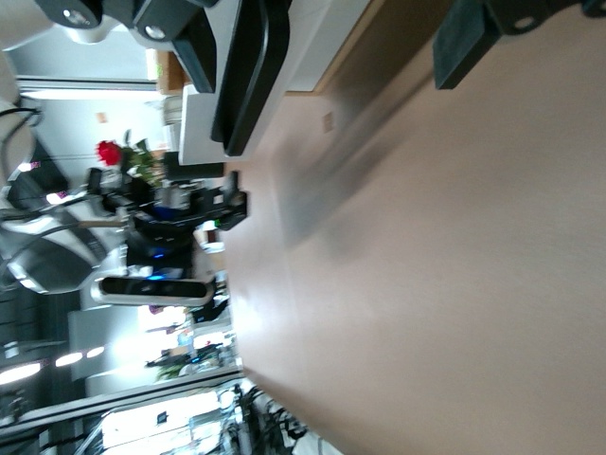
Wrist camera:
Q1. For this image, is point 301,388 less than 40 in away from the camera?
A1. Yep

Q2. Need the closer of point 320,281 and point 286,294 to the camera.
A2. Point 320,281

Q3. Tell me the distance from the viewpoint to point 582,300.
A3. 8.2 in

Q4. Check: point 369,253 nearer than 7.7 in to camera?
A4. Nope

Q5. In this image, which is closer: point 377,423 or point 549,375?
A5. Point 549,375

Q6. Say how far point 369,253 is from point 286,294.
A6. 14.4 in

